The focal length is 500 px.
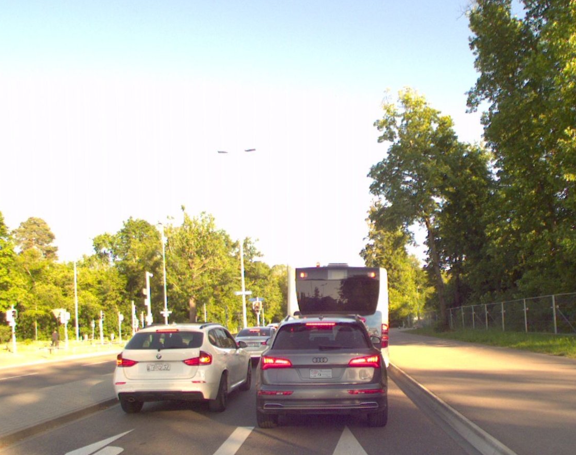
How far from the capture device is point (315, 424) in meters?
6.21

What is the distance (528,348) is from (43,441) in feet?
52.6

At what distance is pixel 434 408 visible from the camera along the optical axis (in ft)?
26.0

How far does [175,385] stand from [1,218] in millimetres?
76360

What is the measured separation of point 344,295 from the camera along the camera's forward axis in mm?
12307

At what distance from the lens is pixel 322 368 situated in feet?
21.1

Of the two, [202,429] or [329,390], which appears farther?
[202,429]

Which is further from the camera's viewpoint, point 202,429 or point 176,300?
point 176,300

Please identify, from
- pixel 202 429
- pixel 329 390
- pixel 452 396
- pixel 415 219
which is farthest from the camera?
pixel 415 219

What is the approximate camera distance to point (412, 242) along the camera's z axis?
144ft

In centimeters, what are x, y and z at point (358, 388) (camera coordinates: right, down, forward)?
(95, 209, 632)

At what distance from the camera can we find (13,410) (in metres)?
8.49

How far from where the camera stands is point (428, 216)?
39579 millimetres

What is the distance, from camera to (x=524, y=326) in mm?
29522

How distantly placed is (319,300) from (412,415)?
5.12 meters

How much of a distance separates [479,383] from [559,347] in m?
7.99

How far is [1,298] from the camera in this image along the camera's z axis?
7208cm

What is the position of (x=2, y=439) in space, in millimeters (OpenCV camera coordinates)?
(-3645, 2702, 6416)

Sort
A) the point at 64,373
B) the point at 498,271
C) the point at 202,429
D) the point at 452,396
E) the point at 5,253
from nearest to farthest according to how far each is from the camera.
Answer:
the point at 202,429 < the point at 452,396 < the point at 64,373 < the point at 498,271 < the point at 5,253

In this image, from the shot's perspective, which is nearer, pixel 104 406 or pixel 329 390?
pixel 329 390

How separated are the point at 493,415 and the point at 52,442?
593 cm

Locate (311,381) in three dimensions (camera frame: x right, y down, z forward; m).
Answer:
(0.33, 2.00, 6.40)

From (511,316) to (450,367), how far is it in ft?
61.3
